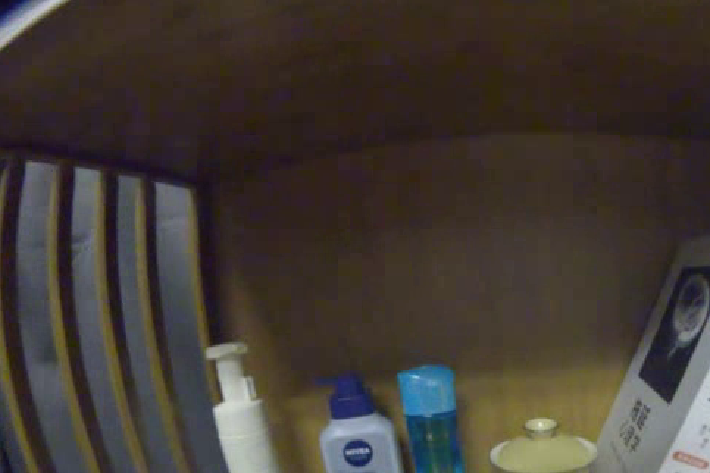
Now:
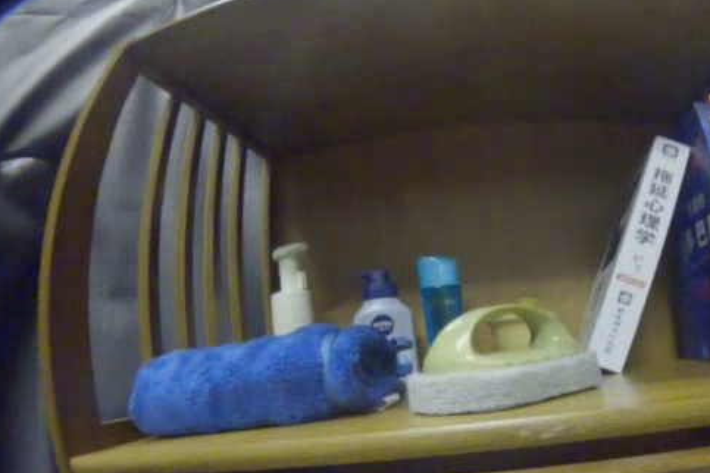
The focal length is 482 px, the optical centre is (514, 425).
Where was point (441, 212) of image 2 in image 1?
[429, 265]
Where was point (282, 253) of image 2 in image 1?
[221, 353]
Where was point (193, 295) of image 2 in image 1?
[108, 460]
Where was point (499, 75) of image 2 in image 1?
[523, 76]
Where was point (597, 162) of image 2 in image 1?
[647, 199]
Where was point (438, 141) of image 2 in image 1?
[427, 158]
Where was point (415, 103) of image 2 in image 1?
[392, 110]
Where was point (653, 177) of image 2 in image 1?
out of view
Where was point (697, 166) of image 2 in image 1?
out of view
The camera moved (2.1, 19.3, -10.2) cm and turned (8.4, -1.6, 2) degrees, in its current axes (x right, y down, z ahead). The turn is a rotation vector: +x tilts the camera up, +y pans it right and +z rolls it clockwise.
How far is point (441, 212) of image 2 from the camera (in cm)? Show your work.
Match in image 1: (429, 265)
Lens distortion: too large to triangulate
Depth by eye: about 51.0 cm
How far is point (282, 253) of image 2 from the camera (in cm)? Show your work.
Match in image 1: (221, 353)
Lens distortion: too large to triangulate
Depth by eye: about 42.2 cm
